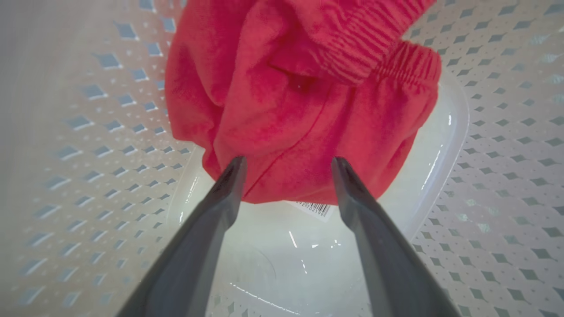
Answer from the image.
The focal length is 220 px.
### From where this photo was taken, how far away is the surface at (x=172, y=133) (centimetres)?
12.8 cm

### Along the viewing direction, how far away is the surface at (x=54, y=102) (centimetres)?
6.2 cm

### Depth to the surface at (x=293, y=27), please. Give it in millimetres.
73 mm

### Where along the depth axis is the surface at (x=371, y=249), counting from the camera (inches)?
2.5 in

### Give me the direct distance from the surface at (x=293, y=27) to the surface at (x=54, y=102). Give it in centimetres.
7.9 cm

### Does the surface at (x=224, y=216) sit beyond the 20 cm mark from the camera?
no

